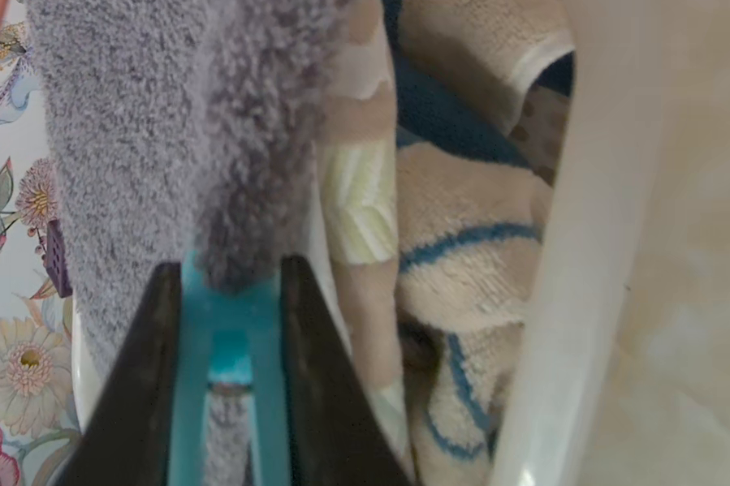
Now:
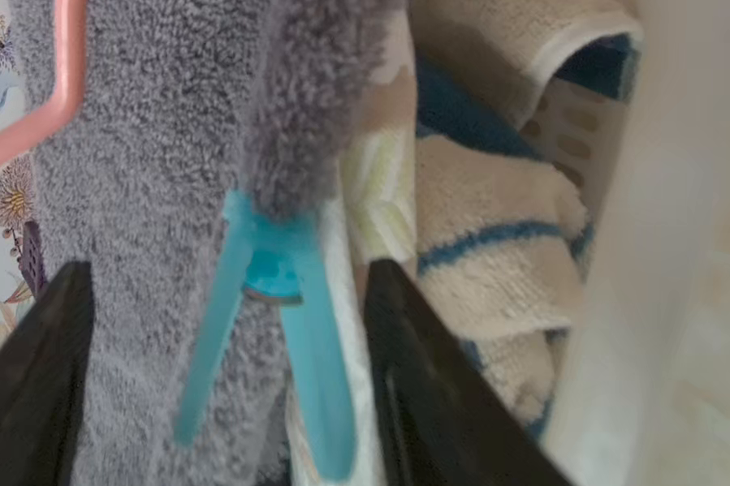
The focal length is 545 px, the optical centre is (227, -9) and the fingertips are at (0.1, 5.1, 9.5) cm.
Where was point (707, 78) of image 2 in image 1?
[628, 105]
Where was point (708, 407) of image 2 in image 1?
[685, 397]
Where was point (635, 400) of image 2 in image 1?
[575, 391]
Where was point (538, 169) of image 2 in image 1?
[516, 175]
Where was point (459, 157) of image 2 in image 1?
[441, 164]
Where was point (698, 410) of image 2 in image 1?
[677, 400]
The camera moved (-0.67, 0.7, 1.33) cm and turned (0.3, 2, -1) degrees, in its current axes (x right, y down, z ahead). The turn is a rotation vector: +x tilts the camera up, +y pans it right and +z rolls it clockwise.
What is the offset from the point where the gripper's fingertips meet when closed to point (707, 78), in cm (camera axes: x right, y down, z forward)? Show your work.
In image 1: (628, 105)
Lens distortion: small
Without the rotation = (628, 105) rotated by (-0.3, -2, 1) degrees = (598, 112)
Parallax in x = 598 - 707 = -109 px
Pixels from centre = 598 - 227 = 371 px
Depth = (focal length · move right - pixels from centre · move ahead) / parallax = (545 · (-0.67) - 371 · 1.33) / (-109) = (-365.15 - 493.43) / (-109) = -858.58 / (-109) = 7.9 cm
Right of the camera = (x - centre x) · depth / focal length = (707 - 227) · 7.9 / 545 = 7.0 cm
Down from the camera = (y - centre y) · depth / focal length = (78 - (-9)) · 7.9 / 545 = 1.3 cm
Offset = (right, down, depth) - fingertips = (7.0, 1.3, 7.9) - (0.1, 5.1, 9.5) = (6.9, -3.8, -1.6) cm
Between the fingers? no
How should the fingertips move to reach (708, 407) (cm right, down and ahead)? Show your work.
In image 1: (685, 397)
Lens distortion: small
Without the rotation = (685, 397) rotated by (-0.3, -2, 1) degrees = (648, 398)
Parallax in x = 648 - 708 = -60 px
Pixels from centre = 648 - 227 = 421 px
Depth = (focal length · move right - pixels from centre · move ahead) / parallax = (545 · (-0.67) - 421 · 1.33) / (-60) = (-365.15 - 559.93) / (-60) = -925.08 / (-60) = 15.4 cm
Right of the camera ≈ 13.6 cm
Down from the camera ≈ 11.0 cm
Offset = (right, down, depth) - fingertips = (13.6, 11.0, 15.4) - (0.1, 5.1, 9.5) = (13.5, 5.9, 5.9) cm
Between the fingers? no
